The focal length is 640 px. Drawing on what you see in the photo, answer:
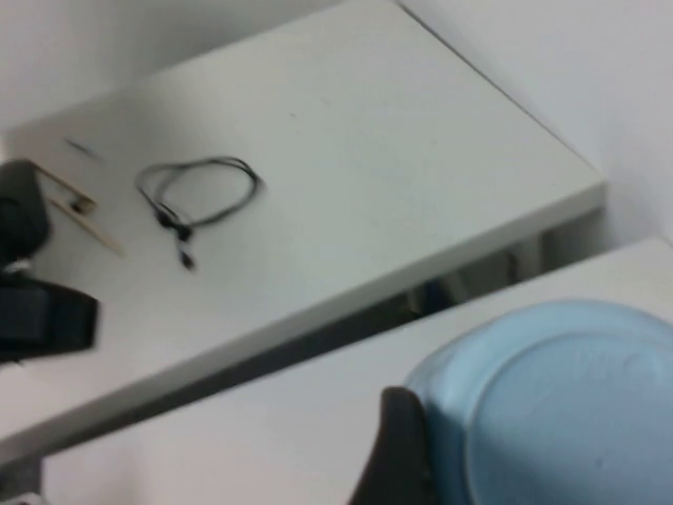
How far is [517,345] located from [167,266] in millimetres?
649

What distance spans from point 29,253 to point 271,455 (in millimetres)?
450

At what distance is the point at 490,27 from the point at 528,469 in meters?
0.800

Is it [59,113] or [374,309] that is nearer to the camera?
[374,309]

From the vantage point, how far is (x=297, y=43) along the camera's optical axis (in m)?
1.046

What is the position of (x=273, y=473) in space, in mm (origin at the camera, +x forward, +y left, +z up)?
(522, 49, -169)

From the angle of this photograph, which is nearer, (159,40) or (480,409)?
(480,409)

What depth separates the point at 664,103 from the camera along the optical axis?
58.3 centimetres

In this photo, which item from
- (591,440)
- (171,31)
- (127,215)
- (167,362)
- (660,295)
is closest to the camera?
(591,440)

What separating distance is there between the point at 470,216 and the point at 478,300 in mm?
121

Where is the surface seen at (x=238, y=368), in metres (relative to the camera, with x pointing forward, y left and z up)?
(0.665, 0.100, -0.107)

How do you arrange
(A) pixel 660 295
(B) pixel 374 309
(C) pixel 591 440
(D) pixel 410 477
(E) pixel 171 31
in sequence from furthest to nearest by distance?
(E) pixel 171 31
(B) pixel 374 309
(A) pixel 660 295
(C) pixel 591 440
(D) pixel 410 477

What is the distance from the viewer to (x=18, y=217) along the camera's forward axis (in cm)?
82.8

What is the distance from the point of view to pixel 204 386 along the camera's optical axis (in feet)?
2.173

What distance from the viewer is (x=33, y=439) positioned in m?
0.623

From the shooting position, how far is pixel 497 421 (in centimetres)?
12.3

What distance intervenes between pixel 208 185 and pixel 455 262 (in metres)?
0.339

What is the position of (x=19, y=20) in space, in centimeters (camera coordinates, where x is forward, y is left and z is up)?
(127.3, 62.5, 48.7)

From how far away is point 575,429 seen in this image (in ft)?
0.399

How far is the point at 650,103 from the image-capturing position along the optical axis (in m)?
0.602

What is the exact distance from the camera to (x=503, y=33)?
80.0 centimetres

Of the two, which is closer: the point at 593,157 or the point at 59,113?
the point at 593,157

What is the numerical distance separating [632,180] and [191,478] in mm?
526
